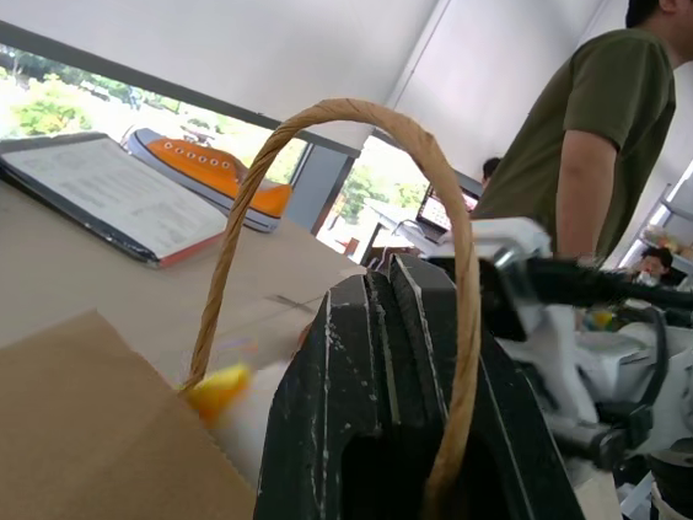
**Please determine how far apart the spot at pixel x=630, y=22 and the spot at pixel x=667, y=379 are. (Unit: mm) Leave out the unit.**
1053

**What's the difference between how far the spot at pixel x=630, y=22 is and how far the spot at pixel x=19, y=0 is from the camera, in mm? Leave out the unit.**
469

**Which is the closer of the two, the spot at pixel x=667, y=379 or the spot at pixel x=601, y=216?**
spot at pixel x=667, y=379

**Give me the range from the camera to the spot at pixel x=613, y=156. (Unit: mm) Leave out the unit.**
876

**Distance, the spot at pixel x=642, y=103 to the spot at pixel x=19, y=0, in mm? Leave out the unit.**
990

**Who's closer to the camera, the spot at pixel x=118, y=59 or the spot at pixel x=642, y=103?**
spot at pixel x=118, y=59

